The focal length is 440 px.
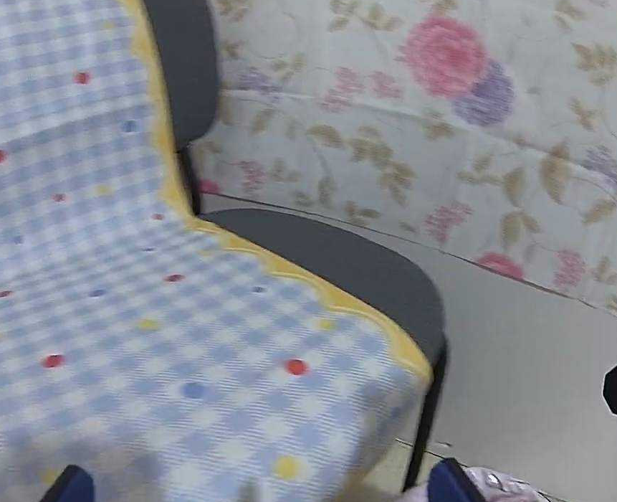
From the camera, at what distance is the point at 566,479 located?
0.663 metres

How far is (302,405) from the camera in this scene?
0.270 metres

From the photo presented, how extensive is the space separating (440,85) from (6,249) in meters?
0.560

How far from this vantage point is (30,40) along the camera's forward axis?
37.7 centimetres

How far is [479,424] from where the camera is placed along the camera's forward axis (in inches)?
27.98

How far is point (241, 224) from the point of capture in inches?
20.29

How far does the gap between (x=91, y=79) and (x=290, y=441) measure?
436 mm

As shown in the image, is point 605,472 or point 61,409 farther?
point 605,472

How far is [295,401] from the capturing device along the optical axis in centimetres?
27.1

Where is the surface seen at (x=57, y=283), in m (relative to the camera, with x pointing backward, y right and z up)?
(-0.388, -0.247, -0.023)

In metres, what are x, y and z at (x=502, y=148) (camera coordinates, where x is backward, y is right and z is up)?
(-0.540, 0.257, 0.147)

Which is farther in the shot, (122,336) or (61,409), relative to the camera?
(122,336)

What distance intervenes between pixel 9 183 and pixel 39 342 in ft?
0.675

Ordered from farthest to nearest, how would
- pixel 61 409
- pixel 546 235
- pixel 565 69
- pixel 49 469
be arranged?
pixel 546 235
pixel 565 69
pixel 61 409
pixel 49 469

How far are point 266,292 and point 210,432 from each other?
0.163 m

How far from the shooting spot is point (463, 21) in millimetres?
494

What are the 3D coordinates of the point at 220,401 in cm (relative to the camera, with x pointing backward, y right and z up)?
(-26.2, -5.5, -9.4)

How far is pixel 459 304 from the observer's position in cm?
64.8

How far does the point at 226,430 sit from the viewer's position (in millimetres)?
241

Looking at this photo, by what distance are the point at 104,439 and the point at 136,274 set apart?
218 mm

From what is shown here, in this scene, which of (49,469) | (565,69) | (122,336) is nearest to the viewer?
(49,469)

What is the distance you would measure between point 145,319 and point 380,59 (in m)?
0.453
